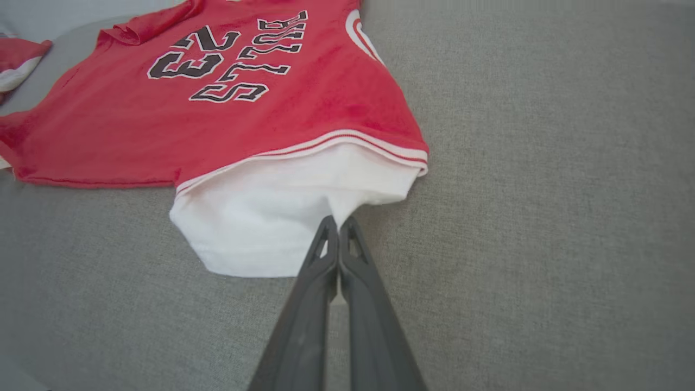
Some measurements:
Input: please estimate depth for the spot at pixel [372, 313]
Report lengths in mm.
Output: It's roughly 62 mm from the lens.
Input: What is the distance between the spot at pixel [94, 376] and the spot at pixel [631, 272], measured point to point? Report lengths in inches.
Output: My estimate is 12.1 in.
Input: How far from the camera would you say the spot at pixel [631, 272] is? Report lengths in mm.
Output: Estimated at 121 mm.
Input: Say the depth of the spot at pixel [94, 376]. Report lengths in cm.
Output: 15.6 cm, roughly.
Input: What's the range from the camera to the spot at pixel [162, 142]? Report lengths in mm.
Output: That's 205 mm.
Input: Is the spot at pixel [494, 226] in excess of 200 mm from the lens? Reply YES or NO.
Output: NO
